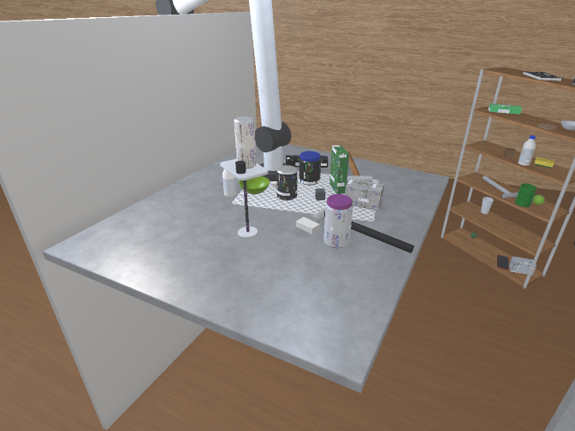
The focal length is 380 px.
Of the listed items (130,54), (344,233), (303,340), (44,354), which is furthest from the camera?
(44,354)

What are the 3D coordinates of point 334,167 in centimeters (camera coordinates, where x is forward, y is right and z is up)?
(142.1, 17.7, 18.0)

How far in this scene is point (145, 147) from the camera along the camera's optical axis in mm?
1391

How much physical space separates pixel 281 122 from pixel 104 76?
0.587m

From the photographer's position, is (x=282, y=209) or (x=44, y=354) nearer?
(x=282, y=209)

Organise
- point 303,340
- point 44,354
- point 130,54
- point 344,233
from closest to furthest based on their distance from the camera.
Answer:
1. point 303,340
2. point 344,233
3. point 130,54
4. point 44,354

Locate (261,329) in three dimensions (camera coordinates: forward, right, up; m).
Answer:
(0.867, -0.057, -0.255)

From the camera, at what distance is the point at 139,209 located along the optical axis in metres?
1.337

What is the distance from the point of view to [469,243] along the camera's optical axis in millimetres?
2629

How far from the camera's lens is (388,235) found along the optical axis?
1145 millimetres

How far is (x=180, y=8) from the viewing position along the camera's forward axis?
152.4cm

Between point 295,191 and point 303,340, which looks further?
point 295,191

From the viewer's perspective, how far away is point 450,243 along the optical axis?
265.8 cm

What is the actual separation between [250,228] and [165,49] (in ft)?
2.280

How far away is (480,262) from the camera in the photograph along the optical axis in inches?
97.04

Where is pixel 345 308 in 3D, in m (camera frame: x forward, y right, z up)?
(0.919, 0.140, -0.224)

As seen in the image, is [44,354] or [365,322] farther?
[44,354]

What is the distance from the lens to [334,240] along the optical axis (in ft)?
3.661

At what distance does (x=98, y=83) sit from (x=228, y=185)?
1.612ft

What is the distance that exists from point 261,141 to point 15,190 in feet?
2.500

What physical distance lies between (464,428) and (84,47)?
6.211 feet

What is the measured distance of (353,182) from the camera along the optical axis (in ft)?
4.450

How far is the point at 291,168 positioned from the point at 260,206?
17.5 cm
